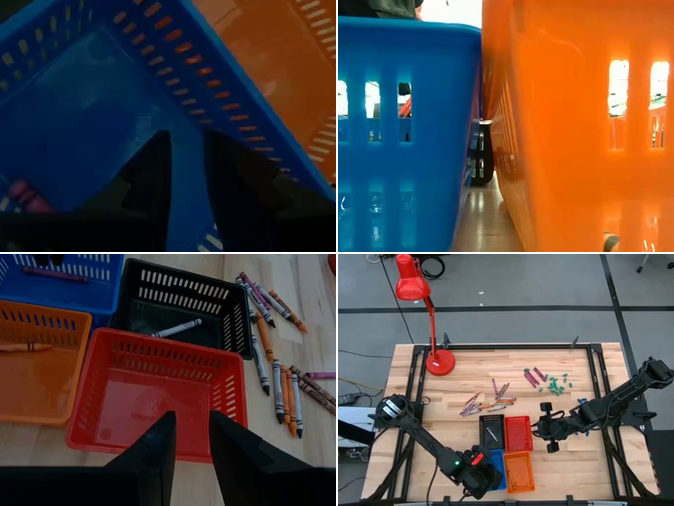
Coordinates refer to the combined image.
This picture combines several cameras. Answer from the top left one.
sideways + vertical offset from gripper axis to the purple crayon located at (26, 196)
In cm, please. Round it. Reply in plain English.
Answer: Depth aside, aligning with the purple crayon located at (26, 196) needs a move of 7 cm left and 4 cm down.
